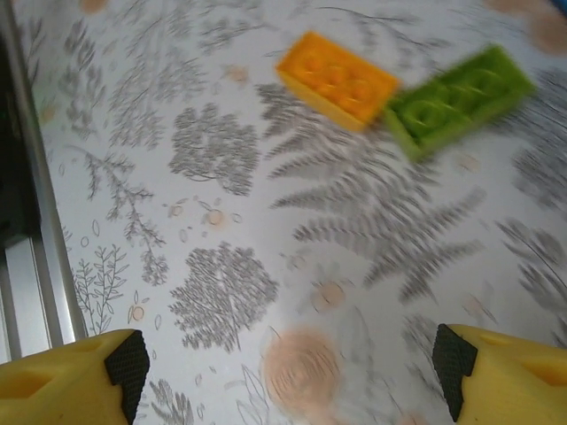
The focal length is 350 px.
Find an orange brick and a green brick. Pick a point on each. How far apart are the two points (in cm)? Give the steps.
Orange brick: pixel (337, 80), depth ~ 18.8 cm
Green brick: pixel (461, 96), depth ~ 17.2 cm
Difference in the image plane ~ 6.1 cm
Depth difference = 18.8 - 17.2 = 1.6 cm
Total distance = sqrt(difference in the image plane**2 + depth difference**2) = sqrt(6.1**2 + 1.6**2) = 6.3 cm
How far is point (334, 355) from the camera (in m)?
0.17
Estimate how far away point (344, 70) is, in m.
0.19
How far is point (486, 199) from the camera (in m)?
0.17
